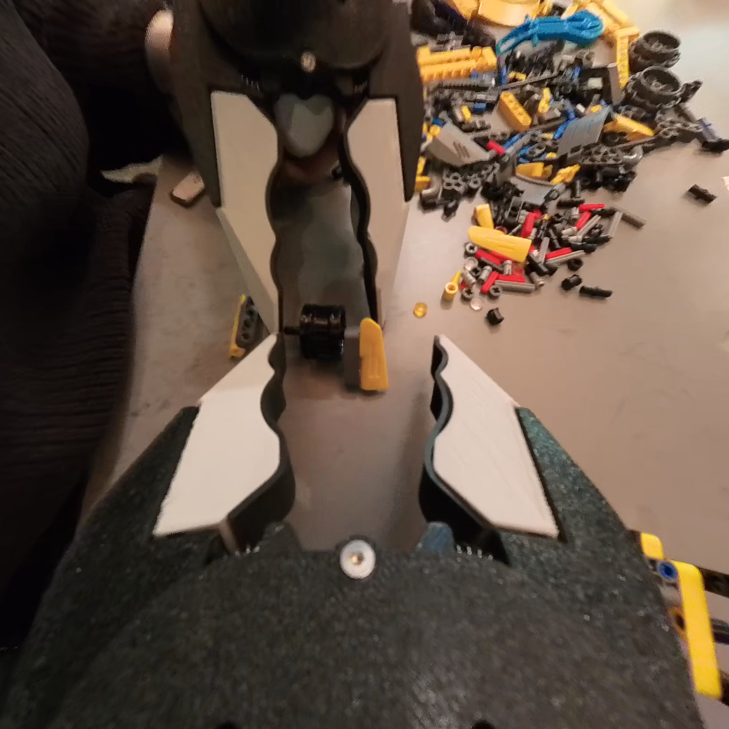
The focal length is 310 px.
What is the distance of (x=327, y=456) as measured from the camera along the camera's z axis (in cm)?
15.8

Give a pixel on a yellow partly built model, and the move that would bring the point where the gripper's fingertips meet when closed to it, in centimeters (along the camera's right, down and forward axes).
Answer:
(694, 631), offset (11.8, 10.9, -4.4)

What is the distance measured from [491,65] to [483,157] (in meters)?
0.117

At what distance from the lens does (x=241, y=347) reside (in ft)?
0.552

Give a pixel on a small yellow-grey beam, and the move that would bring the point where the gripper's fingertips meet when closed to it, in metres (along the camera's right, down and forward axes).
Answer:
[244,327], offset (-0.066, -0.006, 0.016)

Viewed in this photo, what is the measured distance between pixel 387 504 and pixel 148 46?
0.316 m

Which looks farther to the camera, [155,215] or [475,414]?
[155,215]

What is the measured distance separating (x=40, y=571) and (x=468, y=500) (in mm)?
202

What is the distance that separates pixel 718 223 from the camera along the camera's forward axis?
0.201 m

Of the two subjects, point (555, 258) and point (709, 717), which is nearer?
point (709, 717)

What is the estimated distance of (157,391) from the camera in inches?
6.82

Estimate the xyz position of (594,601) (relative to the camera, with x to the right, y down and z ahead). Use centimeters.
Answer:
(3.8, 3.9, 5.1)

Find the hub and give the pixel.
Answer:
(321, 331)

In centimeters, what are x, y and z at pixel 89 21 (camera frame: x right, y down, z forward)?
(-17.5, -21.9, 19.5)

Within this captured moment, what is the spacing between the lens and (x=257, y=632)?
44 mm

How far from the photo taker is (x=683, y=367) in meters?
0.168

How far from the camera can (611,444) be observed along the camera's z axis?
0.509 ft

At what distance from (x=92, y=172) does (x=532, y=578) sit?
1.126 feet

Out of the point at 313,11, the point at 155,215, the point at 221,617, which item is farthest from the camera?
the point at 155,215

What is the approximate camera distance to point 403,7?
0.126m
